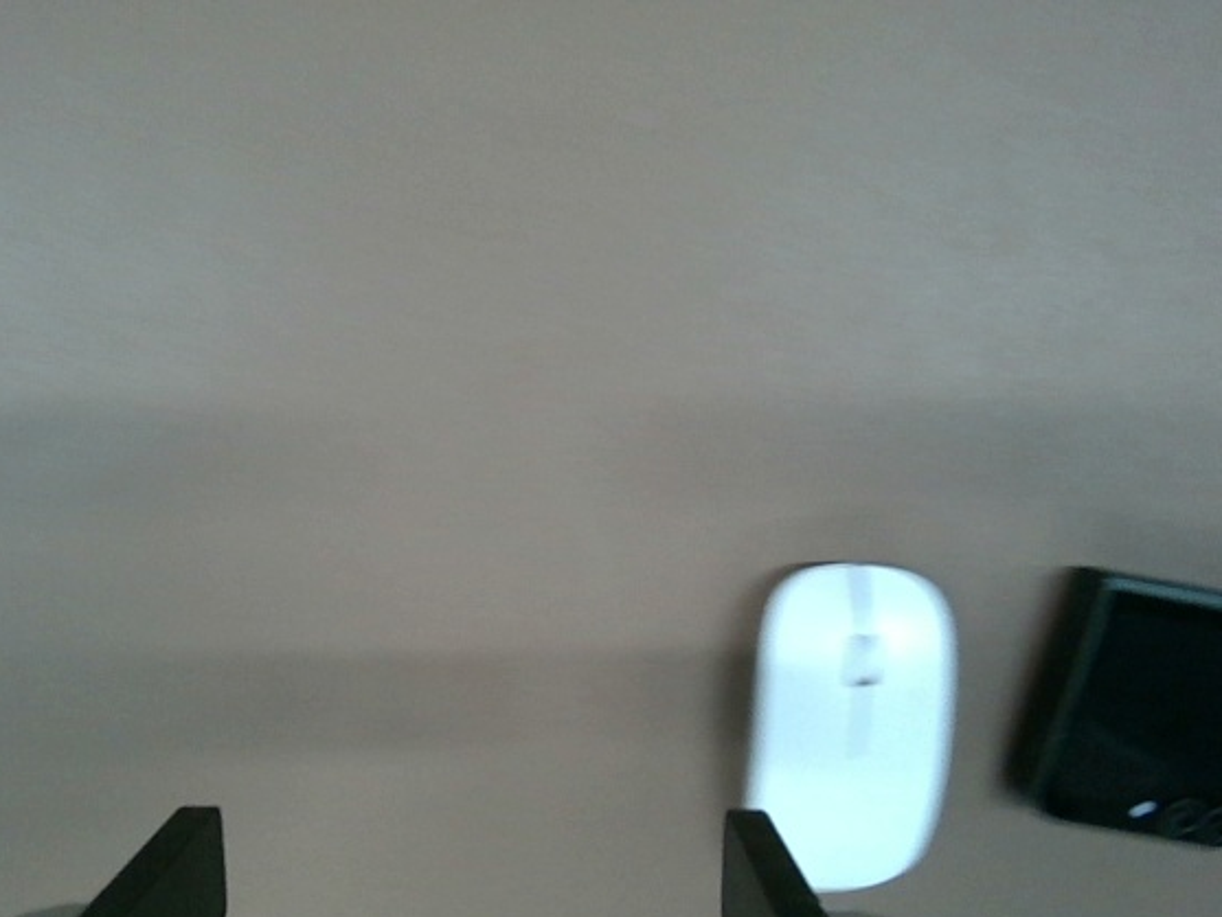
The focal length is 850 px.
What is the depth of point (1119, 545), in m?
0.27
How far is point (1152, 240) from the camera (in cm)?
25.2
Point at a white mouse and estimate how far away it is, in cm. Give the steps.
Position in the image: (854, 674)
Opposite edges: (754, 720), (950, 735)
Span in pixels = sqrt((950 - 754)**2 + (735 - 720)**2) = 197 px
Real span ~ 6.1 cm
Distance from the camera = focal length * real span / span in pixels = 850 * 6.1 / 197 = 26.3 cm
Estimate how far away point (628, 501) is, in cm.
26.8
